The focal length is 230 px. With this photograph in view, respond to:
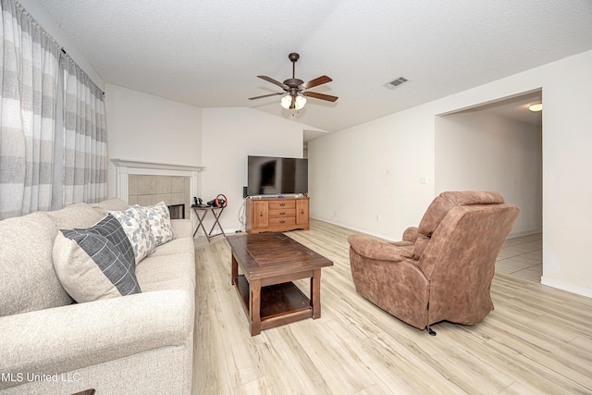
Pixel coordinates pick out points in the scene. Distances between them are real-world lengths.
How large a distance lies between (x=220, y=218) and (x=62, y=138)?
2.98 metres

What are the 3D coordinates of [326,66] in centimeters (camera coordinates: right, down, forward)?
(41, -173, 301)

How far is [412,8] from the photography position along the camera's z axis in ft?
6.52

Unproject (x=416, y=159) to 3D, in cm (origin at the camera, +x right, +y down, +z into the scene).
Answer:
(206, -65, 392)

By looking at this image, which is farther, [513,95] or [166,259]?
[513,95]

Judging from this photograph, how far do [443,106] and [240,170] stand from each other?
3878 millimetres

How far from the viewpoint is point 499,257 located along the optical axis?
3.38 metres

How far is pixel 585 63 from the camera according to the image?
2.26m

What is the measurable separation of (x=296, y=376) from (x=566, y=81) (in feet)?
12.2

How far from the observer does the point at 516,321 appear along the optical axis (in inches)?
71.0

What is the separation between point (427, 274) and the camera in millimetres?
1544

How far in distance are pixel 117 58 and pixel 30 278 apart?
2.91 m

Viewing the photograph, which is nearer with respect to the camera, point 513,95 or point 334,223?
point 513,95

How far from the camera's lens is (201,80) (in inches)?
134

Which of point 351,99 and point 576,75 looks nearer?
point 576,75

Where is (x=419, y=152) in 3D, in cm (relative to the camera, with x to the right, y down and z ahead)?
(209, -77, 387)

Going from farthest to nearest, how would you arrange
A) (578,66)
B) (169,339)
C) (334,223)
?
(334,223)
(578,66)
(169,339)

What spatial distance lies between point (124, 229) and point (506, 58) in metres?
4.05

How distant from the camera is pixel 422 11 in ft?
6.58

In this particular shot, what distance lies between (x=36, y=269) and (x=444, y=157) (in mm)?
4550

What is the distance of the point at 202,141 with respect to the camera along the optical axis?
15.4 feet

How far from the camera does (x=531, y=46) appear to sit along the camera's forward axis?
2.27 m

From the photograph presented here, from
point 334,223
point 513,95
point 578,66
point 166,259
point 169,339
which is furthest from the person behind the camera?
point 334,223
